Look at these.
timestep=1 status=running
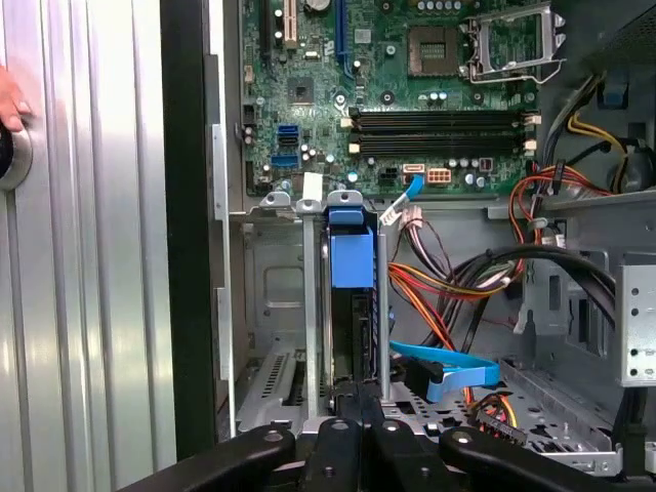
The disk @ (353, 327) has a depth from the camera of 20.5 centimeters.
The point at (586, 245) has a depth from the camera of 27.3 centimeters.
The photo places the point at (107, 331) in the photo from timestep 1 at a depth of 36.0 centimeters.
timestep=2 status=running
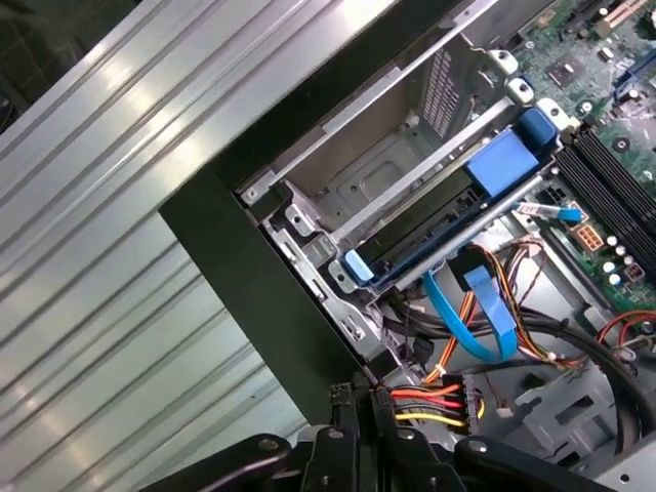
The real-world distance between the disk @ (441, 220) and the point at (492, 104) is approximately 7.3 centimeters.
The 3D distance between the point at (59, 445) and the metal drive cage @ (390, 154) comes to 41.8 centimeters.
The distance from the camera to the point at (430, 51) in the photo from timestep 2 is 18.4 centimeters.
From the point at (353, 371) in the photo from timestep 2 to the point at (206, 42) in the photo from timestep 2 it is 34.7 centimeters.
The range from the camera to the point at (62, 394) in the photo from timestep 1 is 36.2 centimeters.
